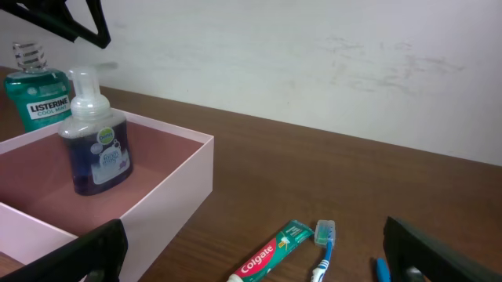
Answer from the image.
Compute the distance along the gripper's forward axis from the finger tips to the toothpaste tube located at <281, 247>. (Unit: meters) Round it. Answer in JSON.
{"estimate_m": 0.14}
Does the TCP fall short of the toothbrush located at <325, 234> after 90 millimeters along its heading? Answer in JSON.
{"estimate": true}
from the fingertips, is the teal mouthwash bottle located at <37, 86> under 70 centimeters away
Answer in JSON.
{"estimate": true}
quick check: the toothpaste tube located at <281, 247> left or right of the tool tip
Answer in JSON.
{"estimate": "right"}
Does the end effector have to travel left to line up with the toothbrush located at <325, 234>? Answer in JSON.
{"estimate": false}
